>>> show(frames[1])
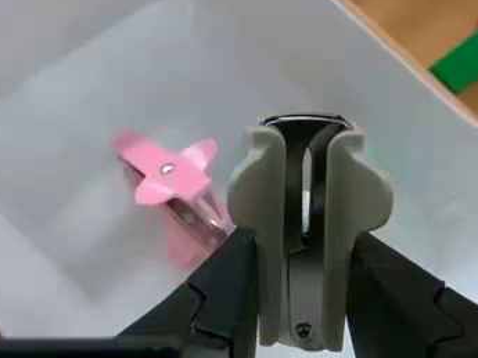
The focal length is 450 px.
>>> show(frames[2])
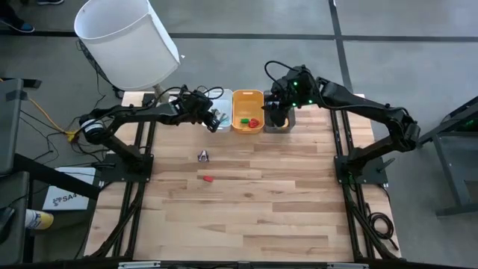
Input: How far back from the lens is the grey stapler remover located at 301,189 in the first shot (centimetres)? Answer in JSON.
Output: {"value_cm": 9.2}
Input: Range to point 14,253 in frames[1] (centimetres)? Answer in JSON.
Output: {"value_cm": 14.1}
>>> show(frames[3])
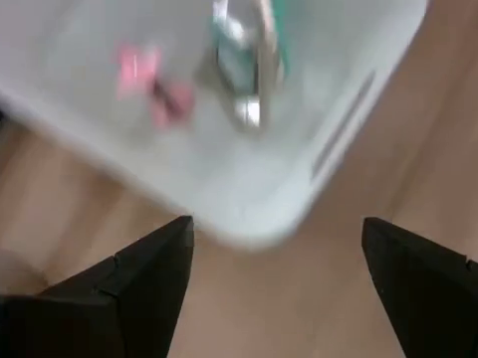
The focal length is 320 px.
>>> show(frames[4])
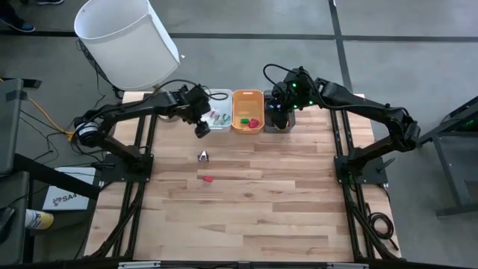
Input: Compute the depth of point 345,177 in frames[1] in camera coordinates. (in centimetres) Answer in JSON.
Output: {"value_cm": 8.7}
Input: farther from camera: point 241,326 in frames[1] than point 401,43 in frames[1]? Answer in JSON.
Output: {"value": false}
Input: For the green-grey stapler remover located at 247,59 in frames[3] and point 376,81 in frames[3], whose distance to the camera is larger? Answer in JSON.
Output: {"value": "green-grey stapler remover located at 247,59 in frames[3]"}
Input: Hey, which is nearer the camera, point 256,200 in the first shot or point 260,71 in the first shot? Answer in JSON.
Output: {"value": "point 256,200 in the first shot"}
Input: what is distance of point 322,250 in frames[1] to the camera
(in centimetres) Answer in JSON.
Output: {"value_cm": 9.1}
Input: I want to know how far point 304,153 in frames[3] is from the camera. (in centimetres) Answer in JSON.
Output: {"value_cm": 20.2}
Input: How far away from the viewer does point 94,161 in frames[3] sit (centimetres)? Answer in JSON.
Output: {"value_cm": 21.9}
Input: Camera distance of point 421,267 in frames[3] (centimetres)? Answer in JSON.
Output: {"value_cm": 7.2}
